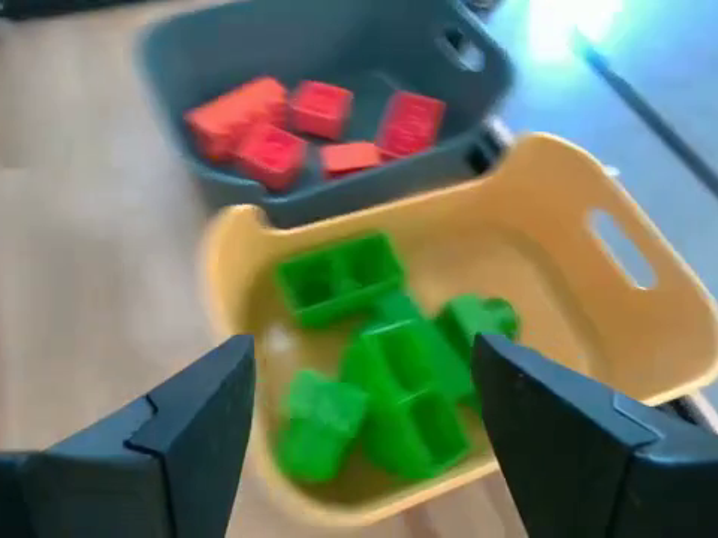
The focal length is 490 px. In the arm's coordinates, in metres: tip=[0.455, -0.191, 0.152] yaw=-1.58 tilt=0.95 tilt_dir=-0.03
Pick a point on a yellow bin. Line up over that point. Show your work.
Yellow bin: at (673, 323)
Going straight down, the gripper lands at: (341, 456)
Error right in the picture ≈ 0.153 m
Error up in the picture ≈ 0.057 m
Picture right, in the arm's axes = (cos(yaw), sin(yaw)) = (cos(-1.58), sin(-1.58)) = (-0.009, -1.000)
Picture up, in the arm's axes = (-sin(yaw), cos(yaw)) = (1.000, -0.009)
Move = error right × picture right + error up × picture up = 0.153 × (-0.009, -1.000) + 0.057 × (1.000, -0.009) = (0.056, -0.154) m
New position = tip + move = (0.455, -0.191) + (0.056, -0.154) = (0.511, -0.345) m
Distance to move = √(0.056² + (-0.154)²) = 0.164 m
Already lined up (within 0.02 m)? 0.164 ≥ 0.02, so no
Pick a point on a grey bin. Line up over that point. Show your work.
Grey bin: at (456, 60)
Going straight down, the gripper lands at: (341, 456)
Error right in the picture ≈ 0.082 m
Error up in the picture ≈ 0.253 m
Picture right, in the arm's axes = (cos(yaw), sin(yaw)) = (cos(-1.58), sin(-1.58)) = (-0.009, -1.000)
Picture up, in the arm's axes = (-sin(yaw), cos(yaw)) = (1.000, -0.009)
Move = error right × picture right + error up × picture up = 0.082 × (-0.009, -1.000) + 0.253 × (1.000, -0.009) = (0.252, -0.084) m
New position = tip + move = (0.455, -0.191) + (0.252, -0.084) = (0.707, -0.275) m
Distance to move = √(0.252² + (-0.084)²) = 0.266 m
Already lined up (within 0.02 m)? 0.266 ≥ 0.02, so no
